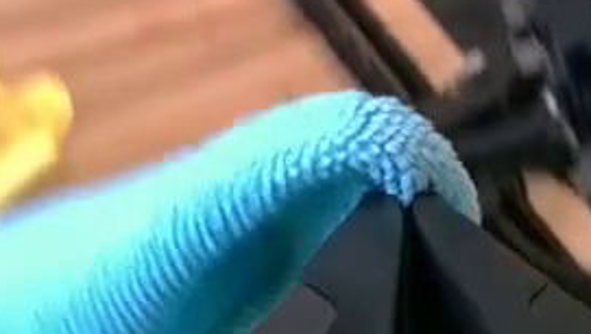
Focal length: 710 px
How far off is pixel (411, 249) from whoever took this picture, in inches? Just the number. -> 3.6
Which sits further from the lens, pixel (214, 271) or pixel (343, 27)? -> pixel (343, 27)
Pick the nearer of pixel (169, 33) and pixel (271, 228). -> pixel (271, 228)
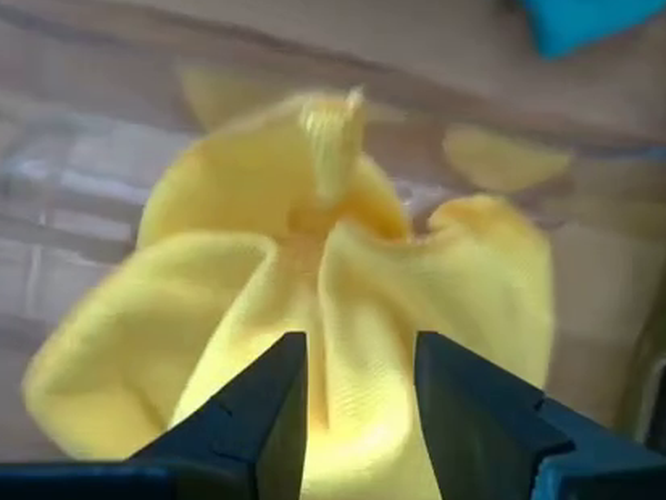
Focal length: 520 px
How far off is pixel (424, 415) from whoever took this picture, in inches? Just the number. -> 3.8
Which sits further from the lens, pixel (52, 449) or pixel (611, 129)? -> pixel (611, 129)
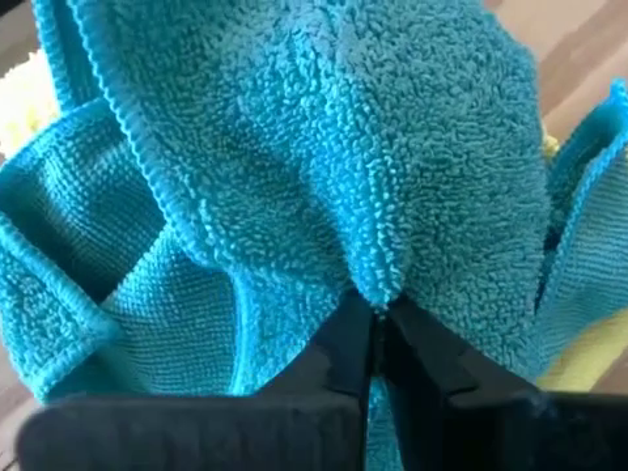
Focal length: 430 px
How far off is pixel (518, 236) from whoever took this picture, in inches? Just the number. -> 4.0
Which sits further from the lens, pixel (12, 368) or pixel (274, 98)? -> pixel (12, 368)
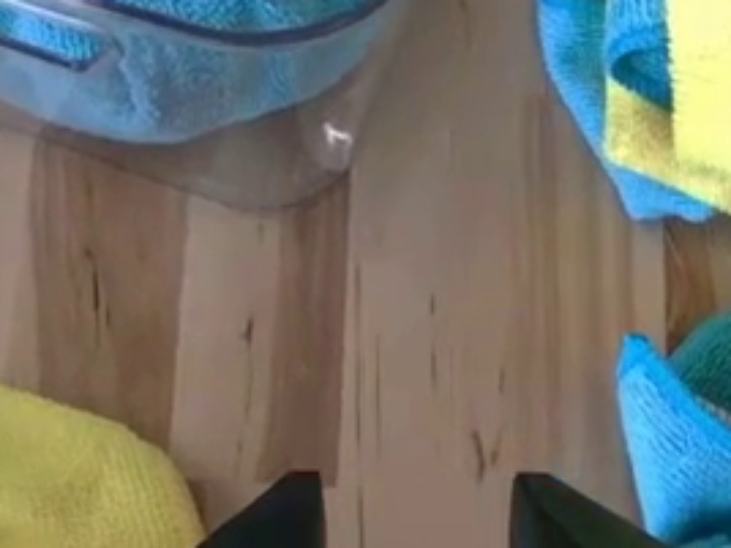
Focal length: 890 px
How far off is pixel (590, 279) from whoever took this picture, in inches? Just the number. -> 9.7
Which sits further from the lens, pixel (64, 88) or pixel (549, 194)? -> pixel (549, 194)
